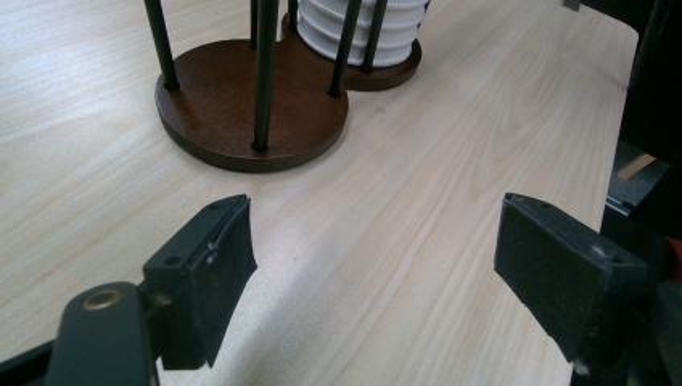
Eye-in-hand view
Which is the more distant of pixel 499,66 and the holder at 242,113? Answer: Pixel 499,66 is the farther one.
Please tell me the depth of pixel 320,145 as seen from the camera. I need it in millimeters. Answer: I'd say 188 mm.
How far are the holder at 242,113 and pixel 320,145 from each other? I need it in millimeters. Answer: The distance is about 46 mm.
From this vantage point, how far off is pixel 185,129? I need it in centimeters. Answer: Looks like 17.4 cm.
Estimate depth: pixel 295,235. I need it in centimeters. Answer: That's 16.4 cm.
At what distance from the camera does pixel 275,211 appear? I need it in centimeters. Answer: Roughly 17.0 cm.
